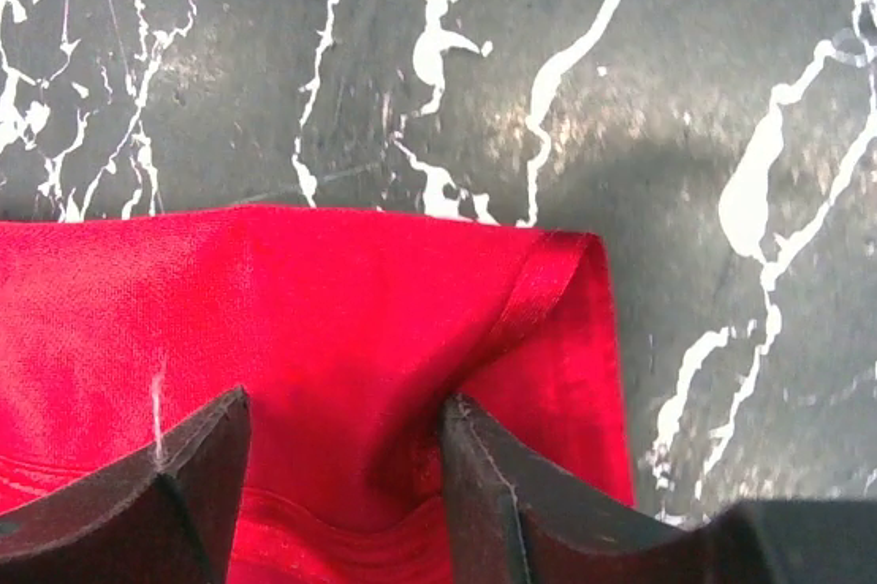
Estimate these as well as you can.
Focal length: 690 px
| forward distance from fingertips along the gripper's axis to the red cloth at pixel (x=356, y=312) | 15 millimeters. |
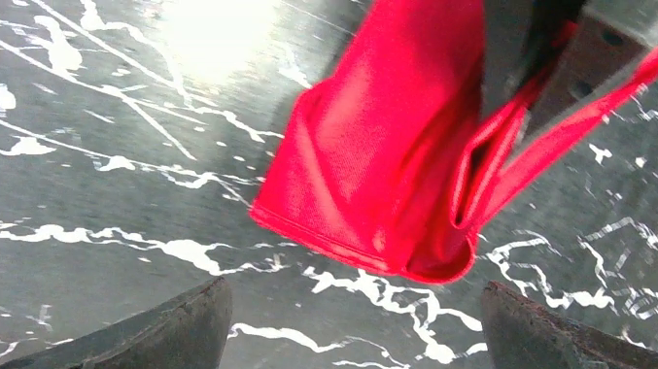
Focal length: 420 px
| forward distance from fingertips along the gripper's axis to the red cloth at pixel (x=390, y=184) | 71 millimeters. |
